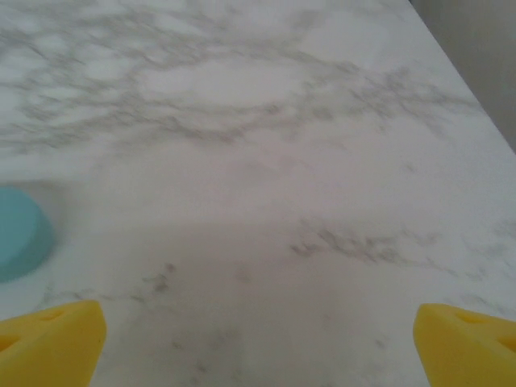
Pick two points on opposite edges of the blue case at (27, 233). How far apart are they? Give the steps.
Actual span ≈ 3.4 cm
Opposite edges: (27, 195), (27, 272)
Span in the image = 272 - 195 = 77 px
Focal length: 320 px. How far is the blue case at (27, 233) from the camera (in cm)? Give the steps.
Depth = focal length × actual span / span in the image = 320 × 3.4 / 77 = 14.1 cm
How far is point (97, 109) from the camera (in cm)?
19.8
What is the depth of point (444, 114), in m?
0.259
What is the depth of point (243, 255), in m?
0.167
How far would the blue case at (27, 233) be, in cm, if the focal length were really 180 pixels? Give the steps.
Depth = focal length × actual span / span in the image = 180 × 3.4 / 77 = 7.9 cm
